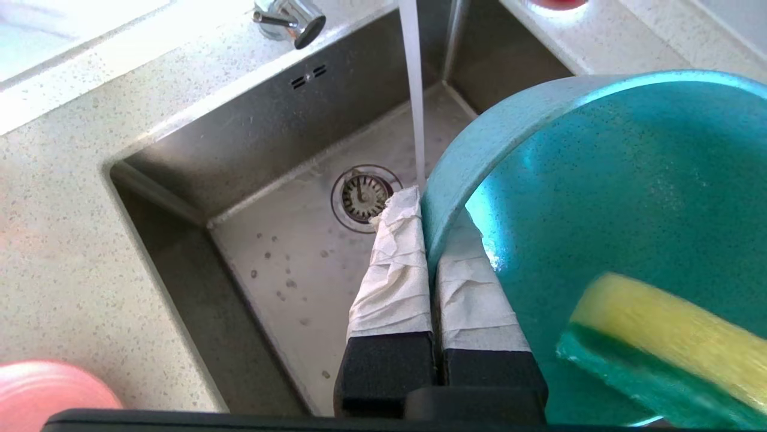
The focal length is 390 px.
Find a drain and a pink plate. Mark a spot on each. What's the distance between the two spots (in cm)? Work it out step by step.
Drain: at (364, 197), depth ≈ 61.6 cm
Pink plate: at (50, 387), depth ≈ 32.2 cm
Gap across the image ≈ 30.3 cm
Depth gap = 61.6 − 32.2 = 29.4 cm
Distance = √(gap across the image² + depth gap²) = √(30.3² + 29.4²) = 42.2 cm
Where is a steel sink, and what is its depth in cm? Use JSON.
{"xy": [299, 264], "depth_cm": 58.2}
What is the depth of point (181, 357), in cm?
33.8
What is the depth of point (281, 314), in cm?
55.8
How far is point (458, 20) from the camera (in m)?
0.559
